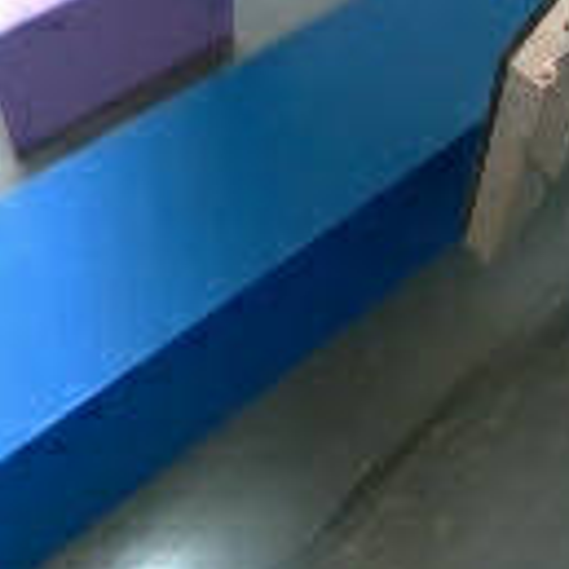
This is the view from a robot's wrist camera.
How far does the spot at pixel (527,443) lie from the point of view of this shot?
That's 12.6 cm.
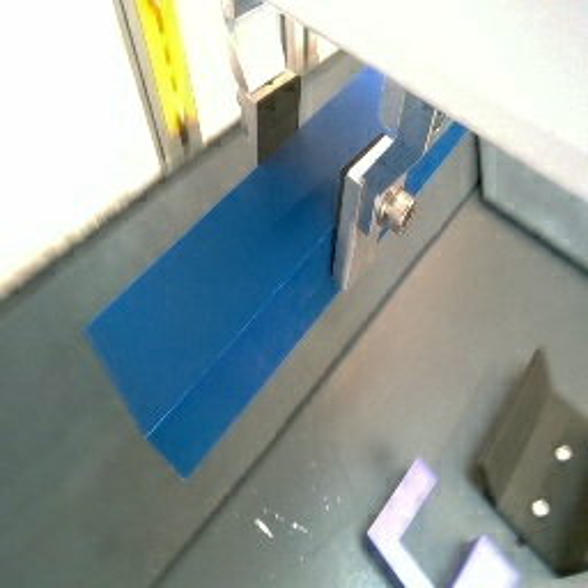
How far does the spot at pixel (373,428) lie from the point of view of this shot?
That's 35.7 cm.
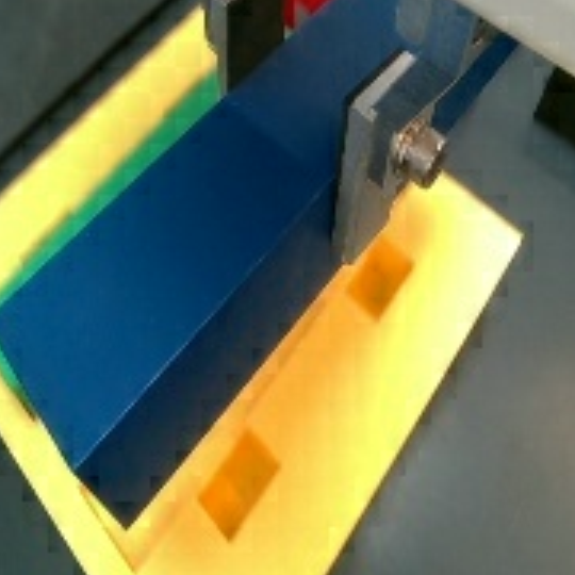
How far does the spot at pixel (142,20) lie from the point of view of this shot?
That's 40.1 cm.
